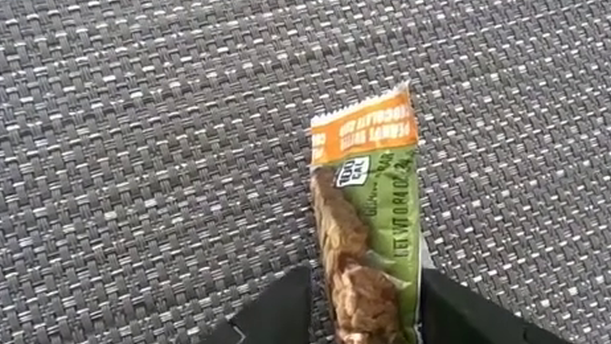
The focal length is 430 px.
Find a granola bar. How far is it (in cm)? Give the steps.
Position in the image: (369, 221)
Edges: (325, 275), (421, 265)
Apparent span = sqrt((421 - 325)**2 + (275 - 265)**2) = 97 px
Physical span ~ 2.2 cm
Distance = focal length * physical span / apparent span = 430 * 2.2 / 97 = 9.8 cm
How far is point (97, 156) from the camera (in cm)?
11.3
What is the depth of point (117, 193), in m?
0.113
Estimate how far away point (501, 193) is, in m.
0.132
